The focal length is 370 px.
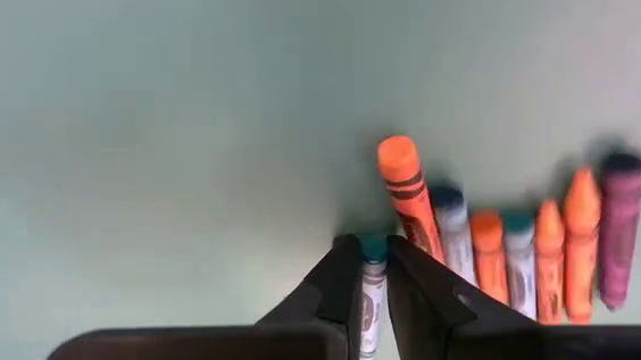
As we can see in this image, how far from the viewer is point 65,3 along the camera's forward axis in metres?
0.063

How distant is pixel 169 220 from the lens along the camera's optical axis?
9.3 cm

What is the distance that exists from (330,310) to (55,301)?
92mm

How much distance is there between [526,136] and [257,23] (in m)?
0.066

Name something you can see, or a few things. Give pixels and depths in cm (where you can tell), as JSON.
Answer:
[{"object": "teal-tipped crayon", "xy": [369, 287]}, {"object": "orange crayon", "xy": [406, 194], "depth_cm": 9.1}]

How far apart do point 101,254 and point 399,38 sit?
9.1cm

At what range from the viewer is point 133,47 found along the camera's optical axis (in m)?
0.067

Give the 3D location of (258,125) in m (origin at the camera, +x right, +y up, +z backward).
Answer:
(-0.013, 0.011, -0.079)

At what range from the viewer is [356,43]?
69 millimetres

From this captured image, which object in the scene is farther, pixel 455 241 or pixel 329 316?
pixel 455 241

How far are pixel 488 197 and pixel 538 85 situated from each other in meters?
0.033

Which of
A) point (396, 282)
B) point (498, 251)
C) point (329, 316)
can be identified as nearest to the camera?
point (329, 316)

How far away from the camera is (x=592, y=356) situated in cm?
3.4

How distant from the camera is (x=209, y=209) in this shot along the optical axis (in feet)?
0.302

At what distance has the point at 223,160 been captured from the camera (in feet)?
0.274

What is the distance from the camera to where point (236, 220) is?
9.5 centimetres

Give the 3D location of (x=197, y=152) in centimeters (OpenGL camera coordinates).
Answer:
(-2.7, 0.6, -8.2)

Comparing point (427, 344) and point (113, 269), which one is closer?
point (427, 344)
